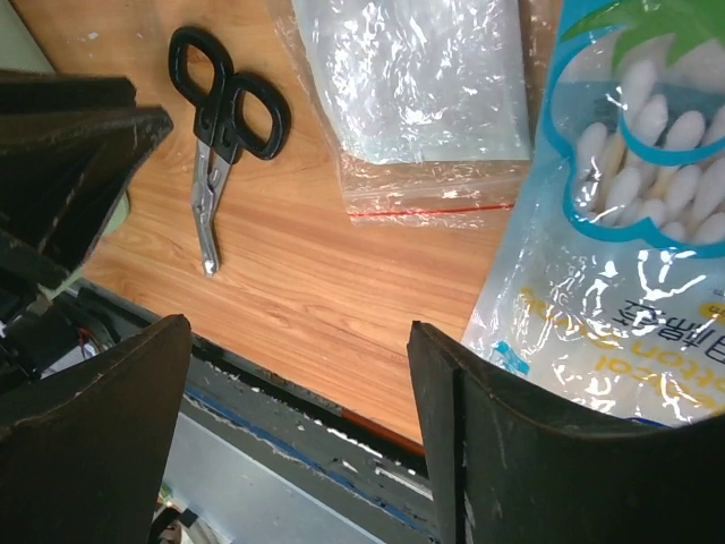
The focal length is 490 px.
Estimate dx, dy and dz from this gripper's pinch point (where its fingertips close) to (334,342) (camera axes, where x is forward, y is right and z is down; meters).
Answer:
(0.108, 0.005, 0.020)

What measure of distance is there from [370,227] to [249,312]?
0.128m

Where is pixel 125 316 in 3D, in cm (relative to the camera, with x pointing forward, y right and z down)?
(43.0, -22.0, 4.1)

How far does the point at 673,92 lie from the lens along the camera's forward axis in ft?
0.349

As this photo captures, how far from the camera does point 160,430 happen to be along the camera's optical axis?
0.386 ft

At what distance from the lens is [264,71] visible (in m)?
0.178

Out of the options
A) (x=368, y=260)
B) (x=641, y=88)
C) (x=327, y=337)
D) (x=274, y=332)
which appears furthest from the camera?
(x=274, y=332)

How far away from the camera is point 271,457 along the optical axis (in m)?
0.409

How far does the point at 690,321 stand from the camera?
13.1cm

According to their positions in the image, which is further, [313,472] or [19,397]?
[313,472]

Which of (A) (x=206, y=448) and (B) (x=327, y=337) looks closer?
(B) (x=327, y=337)

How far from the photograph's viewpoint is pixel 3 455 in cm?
5.8

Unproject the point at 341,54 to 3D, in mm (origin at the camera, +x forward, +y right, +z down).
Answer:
(147, -7, -66)

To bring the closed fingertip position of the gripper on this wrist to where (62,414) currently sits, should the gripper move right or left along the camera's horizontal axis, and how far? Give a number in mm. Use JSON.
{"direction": "left", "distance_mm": 27}

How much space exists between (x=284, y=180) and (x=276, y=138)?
2.3 centimetres

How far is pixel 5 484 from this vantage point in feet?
0.191

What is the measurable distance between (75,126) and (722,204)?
0.621 ft

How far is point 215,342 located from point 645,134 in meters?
0.300

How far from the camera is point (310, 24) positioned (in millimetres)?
145

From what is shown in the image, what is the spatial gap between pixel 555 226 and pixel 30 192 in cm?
17.0

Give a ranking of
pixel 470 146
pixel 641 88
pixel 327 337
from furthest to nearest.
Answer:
pixel 327 337, pixel 470 146, pixel 641 88

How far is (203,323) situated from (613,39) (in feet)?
0.983

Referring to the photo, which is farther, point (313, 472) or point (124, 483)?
point (313, 472)

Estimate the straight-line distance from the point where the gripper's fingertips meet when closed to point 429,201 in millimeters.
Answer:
62

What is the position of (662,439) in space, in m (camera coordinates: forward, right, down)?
(0.043, 0.025, 0.014)

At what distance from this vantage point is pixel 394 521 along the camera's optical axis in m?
0.342

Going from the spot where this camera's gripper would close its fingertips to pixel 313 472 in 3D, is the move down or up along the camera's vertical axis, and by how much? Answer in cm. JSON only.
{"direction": "down", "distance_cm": 13.7}
